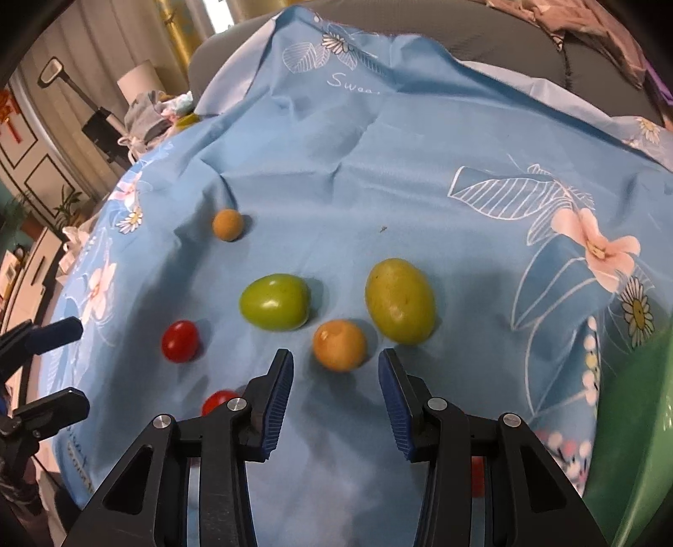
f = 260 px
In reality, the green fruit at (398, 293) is 33mm wide.
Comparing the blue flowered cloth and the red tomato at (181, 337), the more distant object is the blue flowered cloth.
